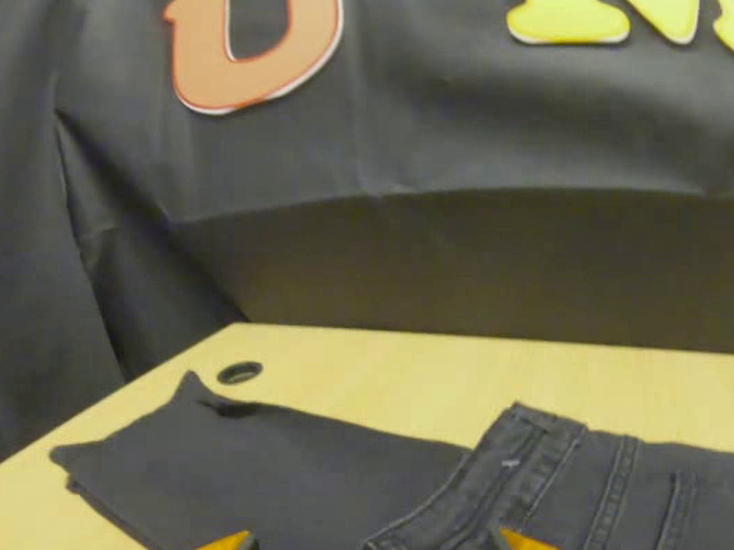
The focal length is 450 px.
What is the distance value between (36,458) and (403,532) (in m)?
0.373

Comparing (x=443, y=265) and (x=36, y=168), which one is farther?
(x=36, y=168)

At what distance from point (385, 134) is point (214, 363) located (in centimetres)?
37.4

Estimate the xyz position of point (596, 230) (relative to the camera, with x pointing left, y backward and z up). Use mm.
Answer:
(-220, -387, 58)

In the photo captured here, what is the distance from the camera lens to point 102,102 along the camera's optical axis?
57.1 cm

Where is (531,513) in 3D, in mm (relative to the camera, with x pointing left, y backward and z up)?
(-95, -201, -148)

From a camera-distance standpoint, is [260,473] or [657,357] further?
[657,357]

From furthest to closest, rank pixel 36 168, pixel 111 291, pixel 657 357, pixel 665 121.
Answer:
pixel 111 291 → pixel 36 168 → pixel 657 357 → pixel 665 121

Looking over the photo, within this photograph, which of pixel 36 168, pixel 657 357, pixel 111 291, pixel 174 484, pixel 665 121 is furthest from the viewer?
pixel 111 291

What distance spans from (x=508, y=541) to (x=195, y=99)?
2.042 feet

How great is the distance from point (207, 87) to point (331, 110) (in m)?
0.197

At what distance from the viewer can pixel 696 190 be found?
32.4 centimetres

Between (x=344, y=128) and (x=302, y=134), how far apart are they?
0.051m

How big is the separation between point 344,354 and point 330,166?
0.246 metres

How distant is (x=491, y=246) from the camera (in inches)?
17.48

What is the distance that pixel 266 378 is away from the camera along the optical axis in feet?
1.555

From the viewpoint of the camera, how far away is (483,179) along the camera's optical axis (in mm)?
418

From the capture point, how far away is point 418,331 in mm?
534

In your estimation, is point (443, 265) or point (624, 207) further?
point (443, 265)

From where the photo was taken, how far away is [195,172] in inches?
21.93

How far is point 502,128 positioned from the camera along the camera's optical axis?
395 mm

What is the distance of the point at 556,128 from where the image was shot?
14.59 inches

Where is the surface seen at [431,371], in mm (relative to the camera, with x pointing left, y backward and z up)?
(-66, -438, -111)
